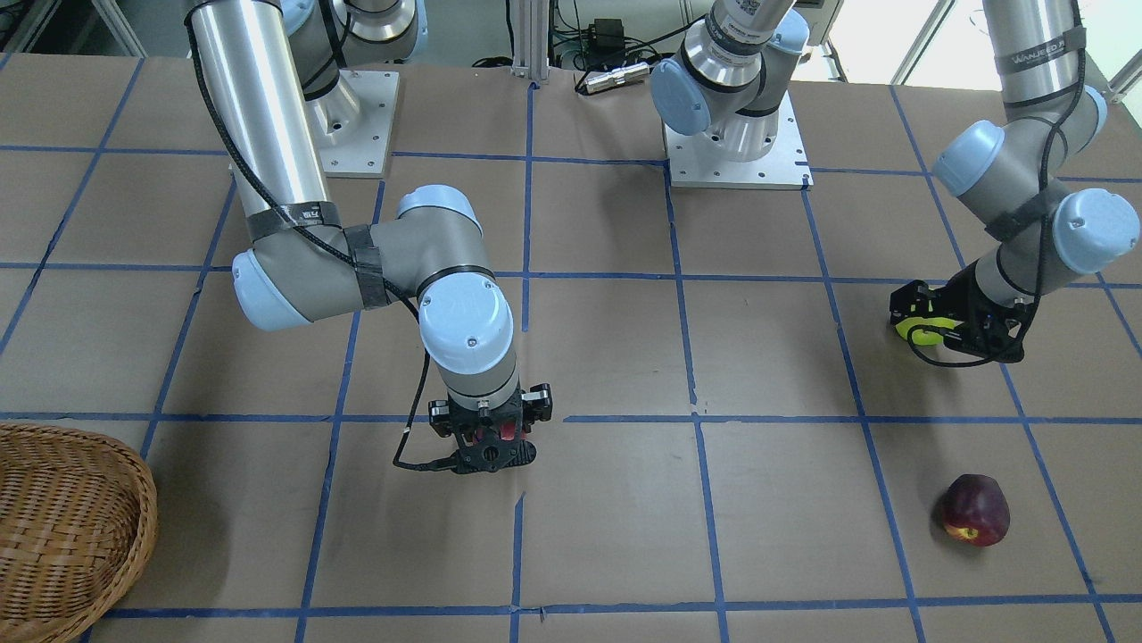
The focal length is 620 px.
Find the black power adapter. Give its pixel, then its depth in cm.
(605, 49), 225.6 cm
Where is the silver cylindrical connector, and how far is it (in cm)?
(626, 75), 117.5 cm
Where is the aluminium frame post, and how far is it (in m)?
(531, 18), 1.091 m
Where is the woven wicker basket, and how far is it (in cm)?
(78, 511), 74.6 cm
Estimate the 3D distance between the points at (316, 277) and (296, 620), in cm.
42.8
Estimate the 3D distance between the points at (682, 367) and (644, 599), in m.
0.32
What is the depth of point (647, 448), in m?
0.84
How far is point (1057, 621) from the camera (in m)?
0.76
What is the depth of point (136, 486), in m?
0.72
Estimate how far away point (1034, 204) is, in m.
0.63
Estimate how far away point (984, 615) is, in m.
0.75
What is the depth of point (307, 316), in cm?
56.7
